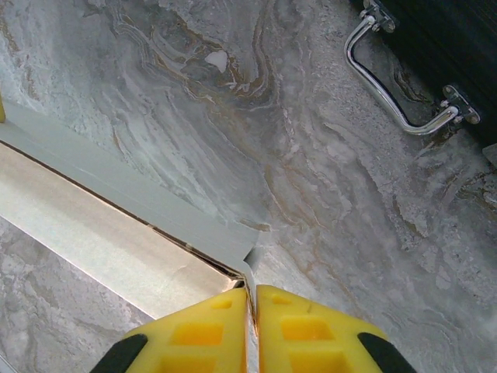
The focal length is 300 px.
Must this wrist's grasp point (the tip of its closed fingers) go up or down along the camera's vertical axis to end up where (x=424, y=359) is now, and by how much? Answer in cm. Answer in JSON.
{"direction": "down", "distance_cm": 9.1}

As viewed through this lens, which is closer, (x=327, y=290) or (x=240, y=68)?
(x=327, y=290)

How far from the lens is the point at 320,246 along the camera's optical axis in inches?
9.31

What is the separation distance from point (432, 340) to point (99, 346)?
24.9cm

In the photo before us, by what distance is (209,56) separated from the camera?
26.9 cm

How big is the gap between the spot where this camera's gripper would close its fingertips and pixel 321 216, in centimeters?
15.8

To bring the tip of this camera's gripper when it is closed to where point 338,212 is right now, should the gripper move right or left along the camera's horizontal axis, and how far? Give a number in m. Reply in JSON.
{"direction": "right", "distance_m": 0.069}

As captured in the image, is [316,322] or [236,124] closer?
[316,322]

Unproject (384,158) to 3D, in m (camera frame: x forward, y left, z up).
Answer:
(0.247, -0.111, 0.024)

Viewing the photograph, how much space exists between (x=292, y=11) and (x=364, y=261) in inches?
8.90

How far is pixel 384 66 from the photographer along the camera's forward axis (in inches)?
10.30

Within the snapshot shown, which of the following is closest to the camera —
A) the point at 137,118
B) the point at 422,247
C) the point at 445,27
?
the point at 445,27

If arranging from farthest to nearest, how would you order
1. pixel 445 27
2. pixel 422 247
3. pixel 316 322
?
pixel 422 247, pixel 445 27, pixel 316 322

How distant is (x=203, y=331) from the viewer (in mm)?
72

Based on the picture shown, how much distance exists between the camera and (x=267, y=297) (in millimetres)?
82

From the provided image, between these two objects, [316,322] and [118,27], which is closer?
[316,322]

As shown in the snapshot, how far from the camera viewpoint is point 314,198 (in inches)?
9.58

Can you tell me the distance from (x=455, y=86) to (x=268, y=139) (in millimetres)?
143

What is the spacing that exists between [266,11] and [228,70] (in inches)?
2.68

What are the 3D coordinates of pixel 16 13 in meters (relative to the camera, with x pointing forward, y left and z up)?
(0.282, 0.219, 0.162)

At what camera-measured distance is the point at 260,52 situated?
26.8 centimetres

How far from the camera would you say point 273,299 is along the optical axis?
0.082 m

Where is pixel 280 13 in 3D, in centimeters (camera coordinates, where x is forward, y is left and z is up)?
(27.4, -2.8, 15.8)

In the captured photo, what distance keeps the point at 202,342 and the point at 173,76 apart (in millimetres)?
243

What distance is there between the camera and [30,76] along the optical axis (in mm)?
270

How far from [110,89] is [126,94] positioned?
0.017 m

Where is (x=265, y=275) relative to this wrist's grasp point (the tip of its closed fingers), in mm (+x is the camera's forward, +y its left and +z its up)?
(140, -12, -32)
